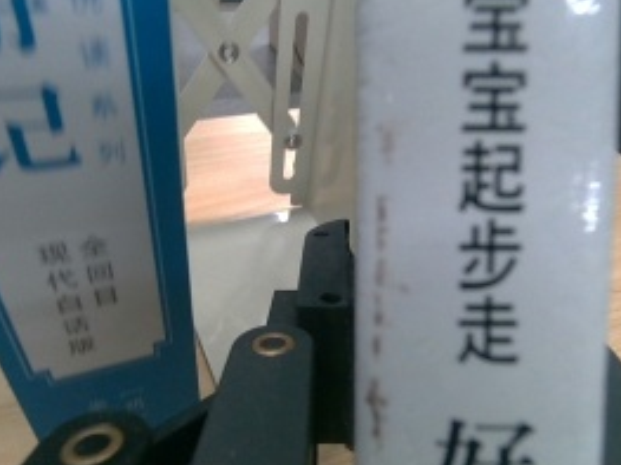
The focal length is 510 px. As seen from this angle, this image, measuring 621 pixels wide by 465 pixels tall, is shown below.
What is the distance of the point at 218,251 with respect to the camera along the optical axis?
0.27m

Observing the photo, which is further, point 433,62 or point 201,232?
point 201,232

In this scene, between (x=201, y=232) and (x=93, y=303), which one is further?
(x=201, y=232)

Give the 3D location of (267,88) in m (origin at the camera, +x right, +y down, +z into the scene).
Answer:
(-0.021, -0.072, 0.258)

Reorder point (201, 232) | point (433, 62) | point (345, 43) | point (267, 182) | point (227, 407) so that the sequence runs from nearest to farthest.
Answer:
1. point (433, 62)
2. point (227, 407)
3. point (345, 43)
4. point (201, 232)
5. point (267, 182)

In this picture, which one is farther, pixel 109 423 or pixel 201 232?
pixel 201 232

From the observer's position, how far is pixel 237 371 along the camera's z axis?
7.0cm

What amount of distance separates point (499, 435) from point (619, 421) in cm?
2.5

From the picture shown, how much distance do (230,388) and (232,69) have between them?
205mm

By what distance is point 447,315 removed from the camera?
0.04m

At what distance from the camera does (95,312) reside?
7.6cm

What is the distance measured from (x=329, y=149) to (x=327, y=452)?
5.71 inches

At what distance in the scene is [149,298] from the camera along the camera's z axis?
0.08 meters

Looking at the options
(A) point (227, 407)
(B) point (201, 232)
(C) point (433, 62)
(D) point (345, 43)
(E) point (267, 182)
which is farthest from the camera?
(E) point (267, 182)

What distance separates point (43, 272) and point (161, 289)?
1.6 cm

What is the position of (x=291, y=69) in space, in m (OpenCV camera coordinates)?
(-0.009, -0.082, 0.259)

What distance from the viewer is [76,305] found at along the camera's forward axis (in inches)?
2.90

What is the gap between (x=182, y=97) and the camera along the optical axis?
0.25 m

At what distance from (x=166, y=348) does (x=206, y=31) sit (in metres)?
0.18

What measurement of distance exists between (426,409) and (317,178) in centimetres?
24.6

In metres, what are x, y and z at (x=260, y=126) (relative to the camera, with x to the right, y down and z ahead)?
(-0.036, -0.079, 0.385)

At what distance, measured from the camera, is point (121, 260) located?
0.237 feet

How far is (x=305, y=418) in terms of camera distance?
0.06 metres
